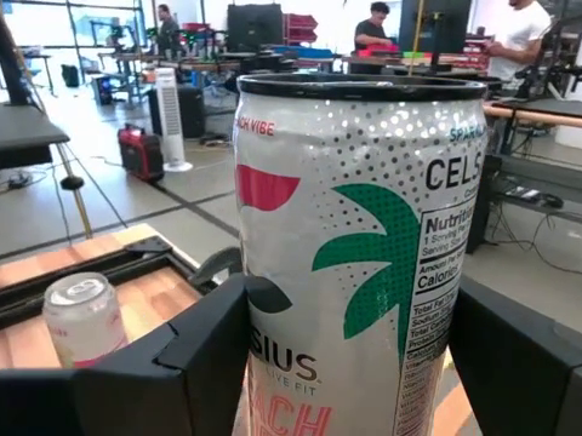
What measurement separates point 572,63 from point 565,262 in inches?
55.84

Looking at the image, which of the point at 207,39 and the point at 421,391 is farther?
the point at 207,39

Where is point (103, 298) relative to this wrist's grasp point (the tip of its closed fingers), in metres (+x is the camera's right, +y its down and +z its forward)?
(-0.201, 0.061, 0.289)

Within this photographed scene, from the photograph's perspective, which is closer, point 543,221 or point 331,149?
point 331,149

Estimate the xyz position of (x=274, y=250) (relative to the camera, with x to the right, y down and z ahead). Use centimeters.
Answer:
(-0.3, 0.7, 8.2)

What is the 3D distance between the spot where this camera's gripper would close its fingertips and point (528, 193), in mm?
2672

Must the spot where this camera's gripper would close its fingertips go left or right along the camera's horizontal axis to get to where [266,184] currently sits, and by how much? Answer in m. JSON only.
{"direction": "left", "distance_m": 0.022}

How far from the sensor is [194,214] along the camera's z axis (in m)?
2.86

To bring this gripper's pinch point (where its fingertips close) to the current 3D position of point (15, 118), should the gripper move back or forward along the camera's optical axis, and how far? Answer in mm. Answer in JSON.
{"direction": "forward", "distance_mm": 921}

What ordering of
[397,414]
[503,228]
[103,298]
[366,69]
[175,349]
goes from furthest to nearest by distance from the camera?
[366,69] → [503,228] → [103,298] → [397,414] → [175,349]

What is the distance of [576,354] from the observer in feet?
0.19

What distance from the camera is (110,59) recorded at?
17.164 ft

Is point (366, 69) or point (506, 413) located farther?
point (366, 69)

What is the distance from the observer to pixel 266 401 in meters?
0.10

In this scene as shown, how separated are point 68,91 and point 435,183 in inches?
250.62

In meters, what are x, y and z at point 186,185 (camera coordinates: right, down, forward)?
(-0.882, -0.271, 3.386)

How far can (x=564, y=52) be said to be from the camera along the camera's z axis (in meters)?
2.58

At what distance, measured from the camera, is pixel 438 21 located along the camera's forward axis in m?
2.58

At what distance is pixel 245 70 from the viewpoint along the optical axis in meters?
4.52

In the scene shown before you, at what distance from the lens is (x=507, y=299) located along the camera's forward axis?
8.2cm

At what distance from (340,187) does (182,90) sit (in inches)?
185.26

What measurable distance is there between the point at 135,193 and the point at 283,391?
11.101ft

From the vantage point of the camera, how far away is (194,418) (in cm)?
6.4

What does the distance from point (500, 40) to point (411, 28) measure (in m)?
0.69

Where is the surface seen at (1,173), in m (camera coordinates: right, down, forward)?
(-2.456, -0.376, 3.465)

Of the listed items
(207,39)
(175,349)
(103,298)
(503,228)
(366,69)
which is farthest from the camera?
(207,39)
